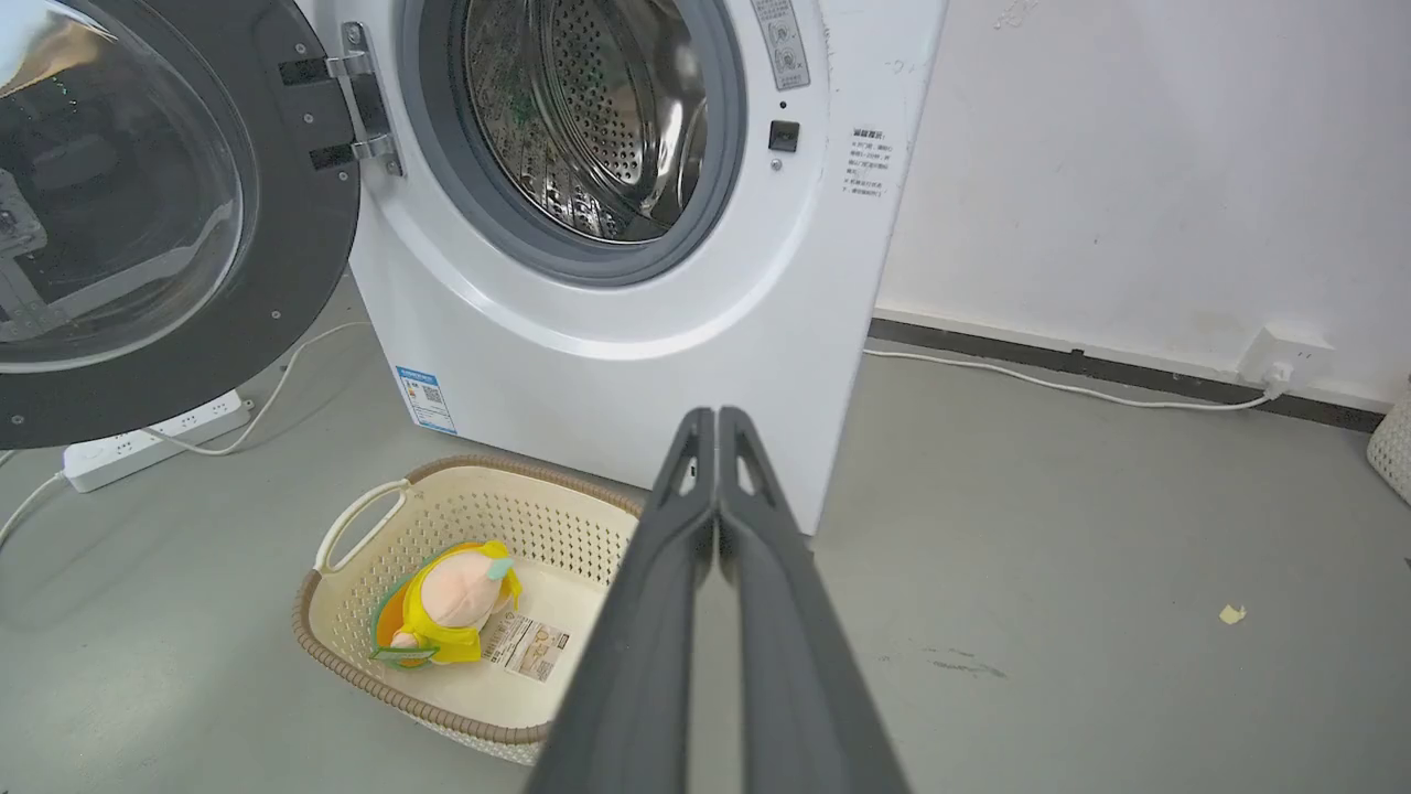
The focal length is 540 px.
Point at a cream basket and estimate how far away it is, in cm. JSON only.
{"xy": [560, 519], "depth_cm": 60.7}
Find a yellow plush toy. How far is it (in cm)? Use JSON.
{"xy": [433, 615], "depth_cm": 47.6}
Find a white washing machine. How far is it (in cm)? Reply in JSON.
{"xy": [595, 174], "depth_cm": 82.1}
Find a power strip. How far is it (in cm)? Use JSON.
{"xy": [100, 461], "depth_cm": 74.8}
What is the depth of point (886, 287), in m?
1.023
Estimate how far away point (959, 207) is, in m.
0.901
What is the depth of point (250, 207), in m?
0.432
